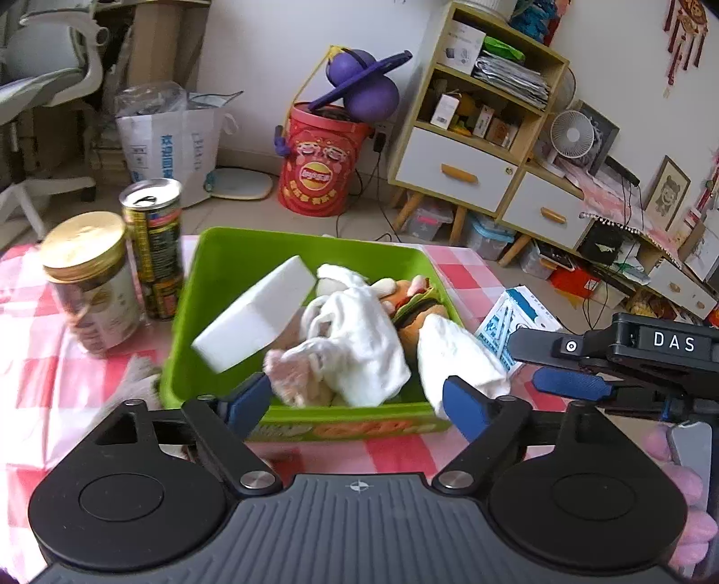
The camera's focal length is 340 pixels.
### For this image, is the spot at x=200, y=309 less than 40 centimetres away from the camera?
Yes.

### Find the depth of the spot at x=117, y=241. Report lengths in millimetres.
210 millimetres.

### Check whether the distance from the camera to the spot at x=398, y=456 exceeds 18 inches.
No.

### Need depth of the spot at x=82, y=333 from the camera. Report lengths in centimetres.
21.9 centimetres.

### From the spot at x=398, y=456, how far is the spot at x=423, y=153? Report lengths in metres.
0.886 metres.

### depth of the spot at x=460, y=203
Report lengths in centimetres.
102.6 centimetres.

